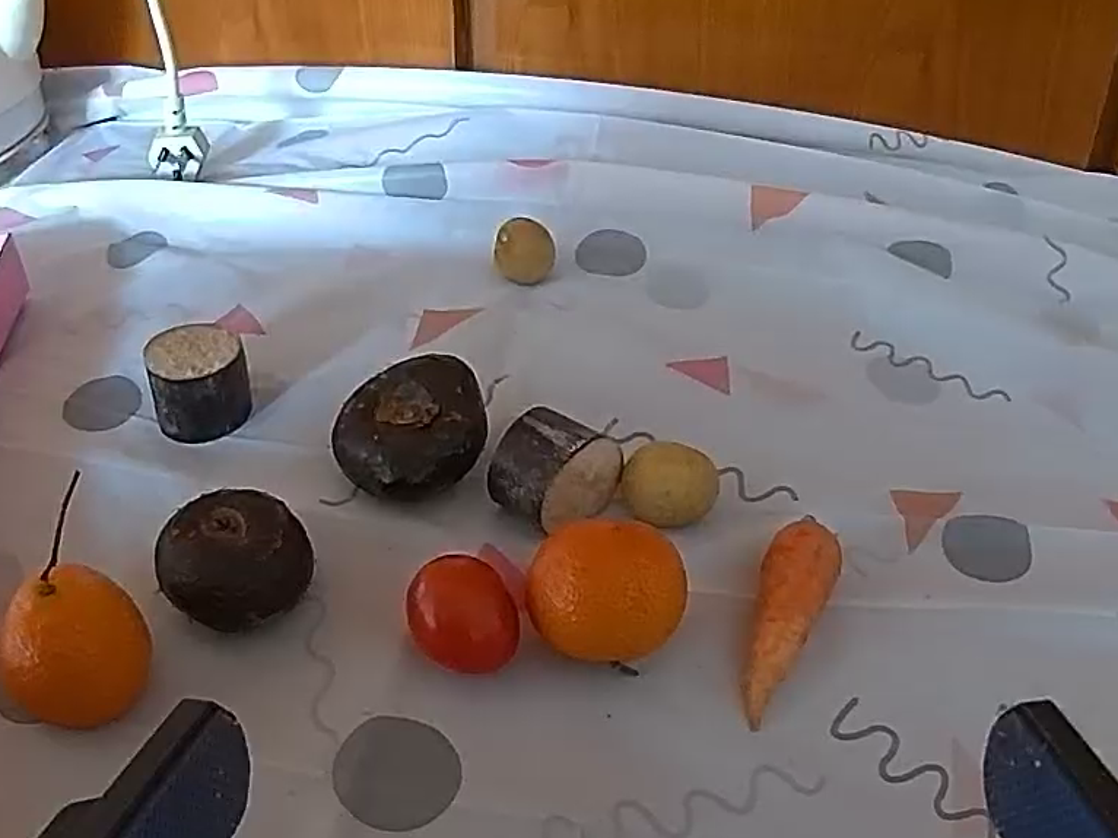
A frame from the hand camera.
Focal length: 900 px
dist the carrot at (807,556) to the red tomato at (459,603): 94 millimetres.
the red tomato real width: 28 millimetres.
